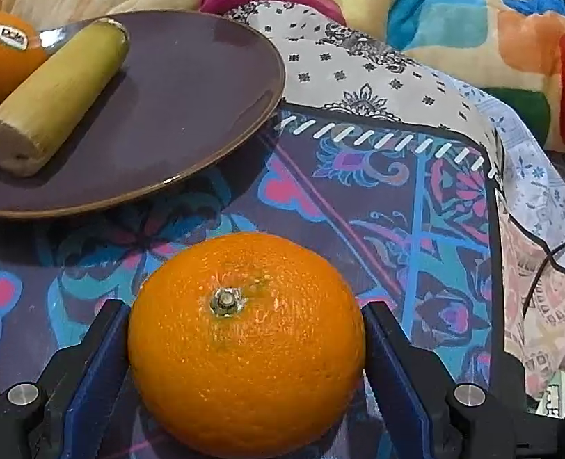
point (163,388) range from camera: 0.09 m.
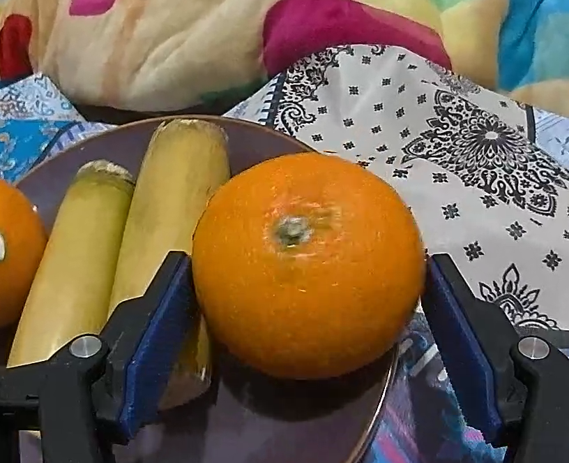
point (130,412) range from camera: 0.07 m.
